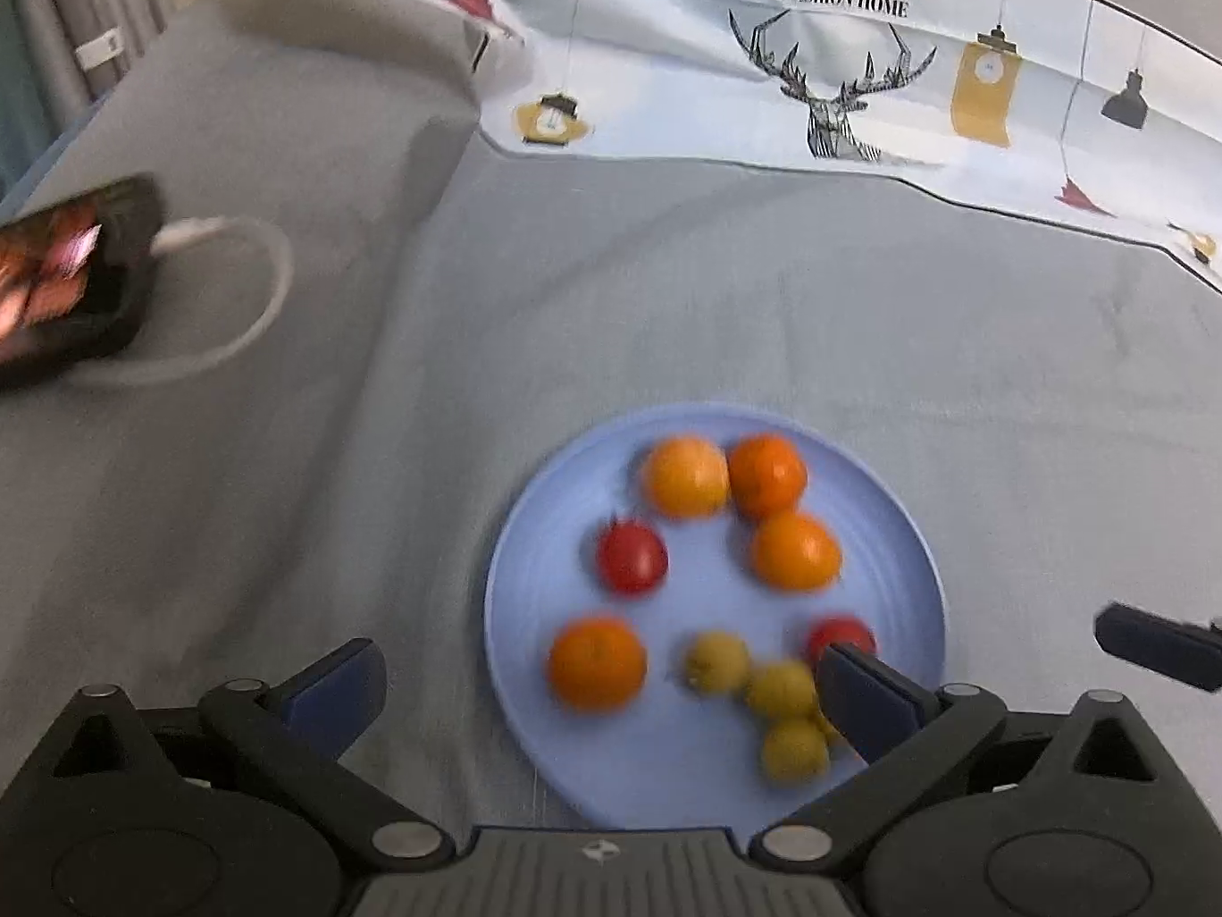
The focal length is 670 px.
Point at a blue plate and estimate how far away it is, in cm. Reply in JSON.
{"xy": [912, 551], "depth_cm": 27.8}
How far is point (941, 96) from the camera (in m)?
0.47
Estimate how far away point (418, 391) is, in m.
0.33
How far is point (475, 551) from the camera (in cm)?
28.5
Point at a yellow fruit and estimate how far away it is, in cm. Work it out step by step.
Location: (717, 662)
Endpoints: (683, 663), (750, 663)
Size in pixels = 750 − 683 = 67 px
True size ≈ 2.7 cm
Distance = focal length × true size / size in pixels = 670 × 2.7 / 67 = 27.0 cm
